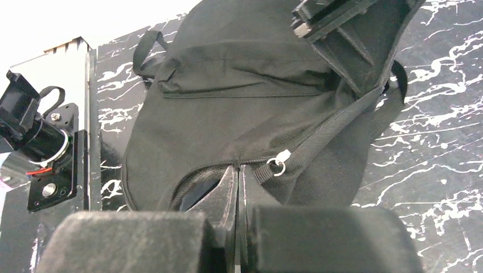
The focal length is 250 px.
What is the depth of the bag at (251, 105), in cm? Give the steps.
Actual size ≈ 37.9 cm
Edges: (143, 105), (402, 105)
Size in the image = 402 - 143 = 259 px
Depth = focal length × actual size / size in the image = 250 × 37.9 / 259 = 36.6 cm
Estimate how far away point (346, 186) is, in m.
0.275
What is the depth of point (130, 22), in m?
0.566
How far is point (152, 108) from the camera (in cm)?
37.7
